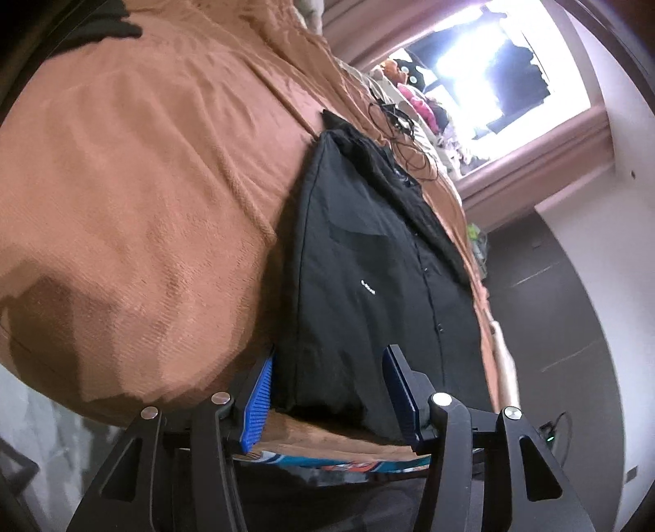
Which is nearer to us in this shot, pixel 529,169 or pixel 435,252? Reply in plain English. Of pixel 529,169 and pixel 435,252, nearest the camera position is pixel 435,252.
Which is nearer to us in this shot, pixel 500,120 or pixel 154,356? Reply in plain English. Of pixel 500,120 and pixel 154,356, nearest the camera position is pixel 154,356.
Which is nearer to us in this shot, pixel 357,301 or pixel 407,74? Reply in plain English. Of pixel 357,301 and pixel 407,74, nearest the camera position is pixel 357,301.
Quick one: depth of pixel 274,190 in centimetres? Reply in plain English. In camera coordinates, pixel 274,190 has a depth of 19.6 centimetres.
